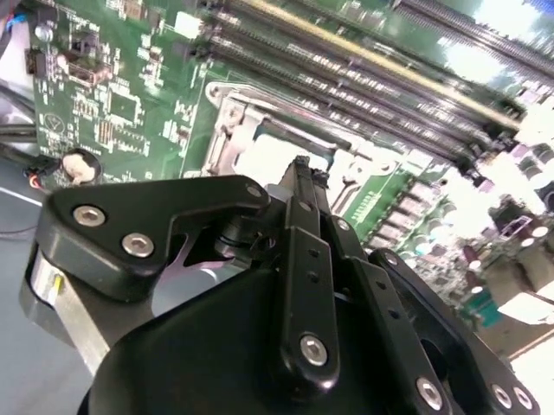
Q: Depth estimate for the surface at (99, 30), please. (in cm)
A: Roughly 16.2 cm from the viewpoint.
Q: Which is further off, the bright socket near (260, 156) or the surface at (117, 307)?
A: The bright socket near (260, 156), I'd say.
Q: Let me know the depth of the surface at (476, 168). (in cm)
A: Approximately 15.9 cm.
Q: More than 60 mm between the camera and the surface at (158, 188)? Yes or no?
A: Yes
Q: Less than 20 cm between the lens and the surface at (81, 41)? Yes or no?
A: Yes
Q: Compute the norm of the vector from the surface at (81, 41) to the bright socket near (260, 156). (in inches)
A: That's roughly 3.9 in.
